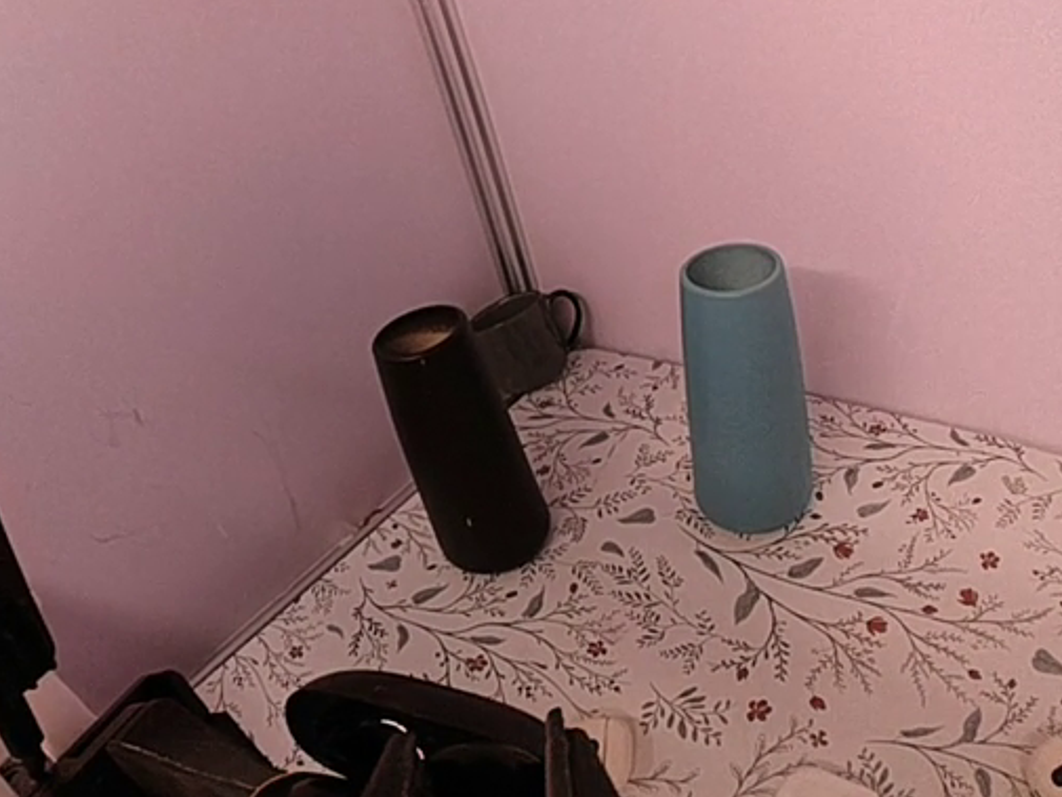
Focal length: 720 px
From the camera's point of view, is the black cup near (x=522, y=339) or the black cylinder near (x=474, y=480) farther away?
black cup
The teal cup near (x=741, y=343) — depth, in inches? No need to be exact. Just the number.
17
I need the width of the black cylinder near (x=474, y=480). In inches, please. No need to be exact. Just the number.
3
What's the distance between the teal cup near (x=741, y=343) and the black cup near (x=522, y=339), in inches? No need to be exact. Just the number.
14
